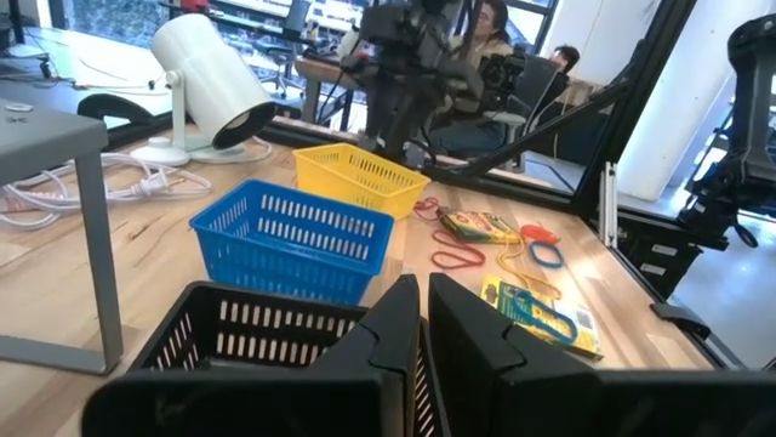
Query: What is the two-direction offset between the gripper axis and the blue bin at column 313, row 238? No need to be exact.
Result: left by 9cm; down by 10cm
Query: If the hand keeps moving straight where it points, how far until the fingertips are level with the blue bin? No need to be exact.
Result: 28cm
